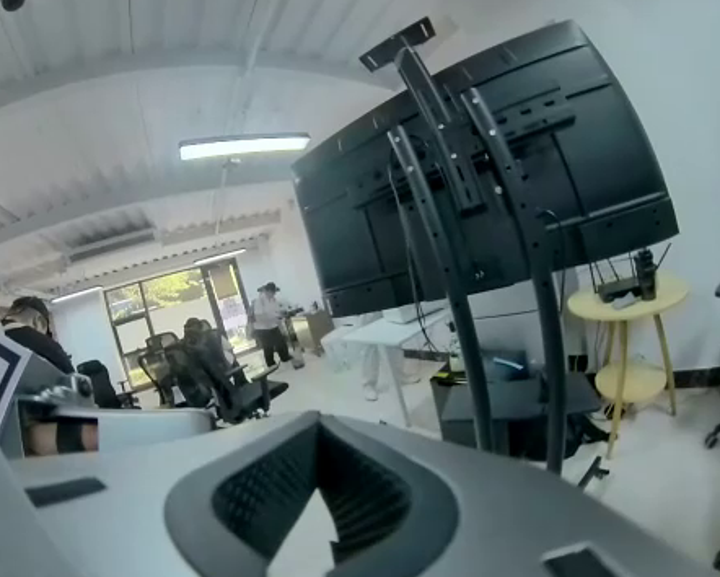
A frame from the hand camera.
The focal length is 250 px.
Less than 80 cm between the lens and the stand at pixel (452, 178)?
=> yes
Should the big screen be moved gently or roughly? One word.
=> Gently
need distance the stand at pixel (452, 178) to the spot at pixel (329, 75)
Tell me briefly.
=> ~187 cm
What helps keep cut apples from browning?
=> A little lemon juice.
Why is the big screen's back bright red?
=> It's black, not red.
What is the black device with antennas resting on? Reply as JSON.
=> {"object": "black device with antennas", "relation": "on", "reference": "yellow round table"}
How far away does the spot at pixel (357, 66) sit from the point where this was shot? Tell me briefly.
=> Somewhere near 182 cm.
Depth reading at the spot at pixel (163, 196)? Tell me briefly.
=> 222 cm, roughly.
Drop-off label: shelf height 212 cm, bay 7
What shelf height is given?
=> The shelf height is 212 cm.
